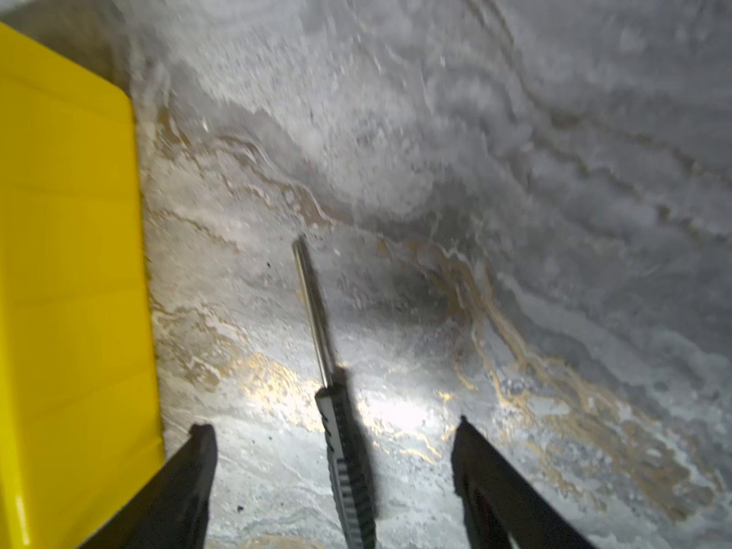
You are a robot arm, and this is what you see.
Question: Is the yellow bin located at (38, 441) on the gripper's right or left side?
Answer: Left.

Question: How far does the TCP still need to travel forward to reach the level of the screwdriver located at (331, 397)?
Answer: 47mm.

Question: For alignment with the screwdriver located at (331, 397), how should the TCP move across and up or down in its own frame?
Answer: Left by 6mm; down by 32mm.

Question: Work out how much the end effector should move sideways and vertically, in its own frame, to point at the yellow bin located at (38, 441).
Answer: Left by 128mm; down by 30mm.

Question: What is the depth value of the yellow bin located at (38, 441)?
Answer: 129mm.

